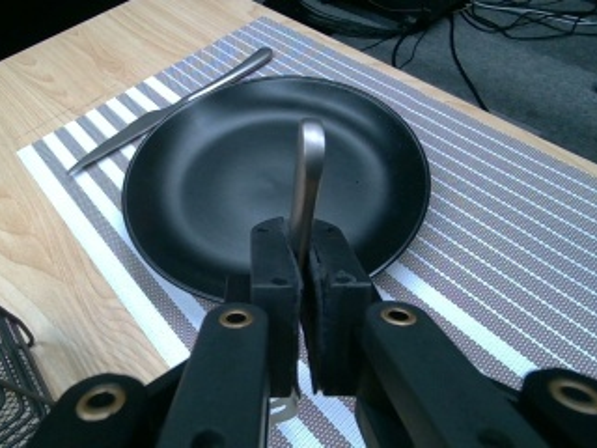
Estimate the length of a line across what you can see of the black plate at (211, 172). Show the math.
Actual size ~ 20.8 cm
Edge pixels: (123, 209), (425, 157)
Apparent size = sqrt((425 - 123)**2 + (209 - 157)**2) = 306 px
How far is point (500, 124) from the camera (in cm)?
32.2
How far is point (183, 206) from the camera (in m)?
0.296
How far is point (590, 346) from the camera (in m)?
0.220
